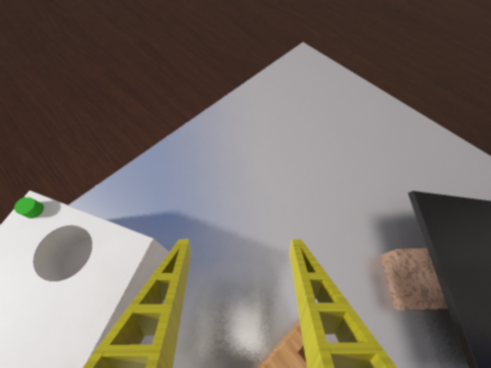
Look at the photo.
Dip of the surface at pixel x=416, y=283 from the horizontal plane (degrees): 0°
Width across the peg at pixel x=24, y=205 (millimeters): 13mm
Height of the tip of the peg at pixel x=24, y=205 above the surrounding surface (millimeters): 10mm
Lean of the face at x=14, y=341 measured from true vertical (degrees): 90°
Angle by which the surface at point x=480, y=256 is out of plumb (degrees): 74°
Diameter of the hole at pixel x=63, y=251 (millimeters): 39mm
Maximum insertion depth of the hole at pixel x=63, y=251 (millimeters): 35mm
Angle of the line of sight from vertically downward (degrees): 27°
